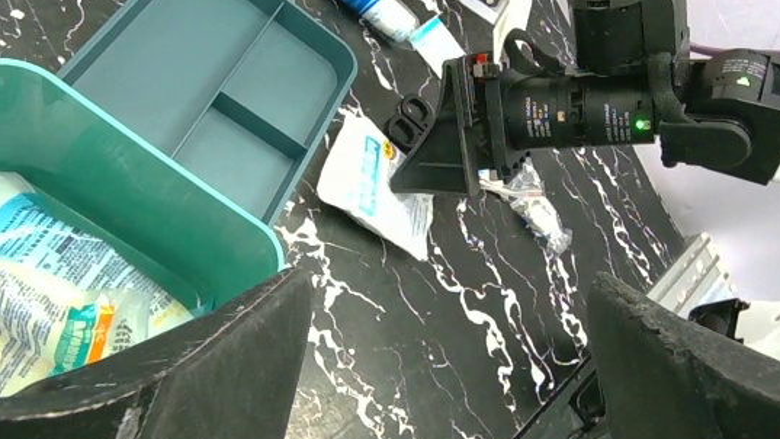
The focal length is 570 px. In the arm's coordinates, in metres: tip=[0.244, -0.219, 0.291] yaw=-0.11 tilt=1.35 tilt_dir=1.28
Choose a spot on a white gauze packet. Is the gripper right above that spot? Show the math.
White gauze packet: at (362, 164)
Going straight down, the gripper lands at: (168, 380)
Offset right in the image ≈ 0.104 m
Offset up in the image ≈ 0.170 m
Image right, in the arm's axes = (cos(yaw), sin(yaw)) = (cos(-0.11), sin(-0.11)) = (0.994, -0.110)
Image up, in the arm's axes = (-sin(yaw), cos(yaw)) = (0.110, 0.994)
Move = offset right × image right + offset up × image up = 0.104 × (0.994, -0.110) + 0.170 × (0.110, 0.994) = (0.122, 0.158) m
Goal = tip + move = (0.244, -0.219) + (0.122, 0.158) = (0.366, -0.061) m
Length of the move = √(0.122² + 0.158²) = 0.200 m
Lined up (within 0.02 m)? 0.200 ≥ 0.02, so no
